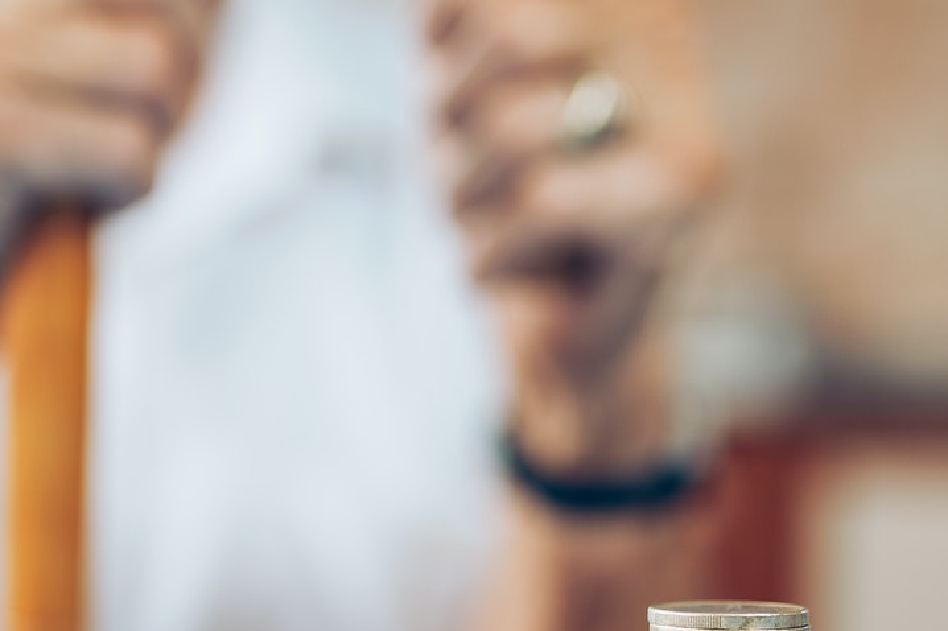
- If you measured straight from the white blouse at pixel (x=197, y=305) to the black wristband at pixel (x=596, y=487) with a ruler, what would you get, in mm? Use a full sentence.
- The actual distance between the white blouse at pixel (x=197, y=305) and the black wristband at pixel (x=596, y=487) is close to 285 millimeters.
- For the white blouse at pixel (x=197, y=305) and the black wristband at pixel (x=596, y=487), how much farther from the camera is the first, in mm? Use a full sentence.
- From the viewpoint, the white blouse at pixel (x=197, y=305) is farther than the black wristband at pixel (x=596, y=487) by approximately 240 millimeters.
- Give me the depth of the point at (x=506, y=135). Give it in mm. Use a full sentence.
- The range from the camera to the point at (x=506, y=135) is 983 millimeters.
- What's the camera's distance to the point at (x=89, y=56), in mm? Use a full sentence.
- The estimated depth of the point at (x=89, y=56) from the camera is 943 millimeters.
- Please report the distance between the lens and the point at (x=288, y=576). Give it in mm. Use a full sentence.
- From where the picture was taken, the point at (x=288, y=576) is about 1310 millimeters away.
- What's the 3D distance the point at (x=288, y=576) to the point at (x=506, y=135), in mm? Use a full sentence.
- The estimated distance from the point at (x=506, y=135) to the point at (x=288, y=576) is 353 millimeters.
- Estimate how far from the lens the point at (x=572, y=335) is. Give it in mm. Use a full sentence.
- The camera sees the point at (x=572, y=335) at a depth of 1061 millimeters.
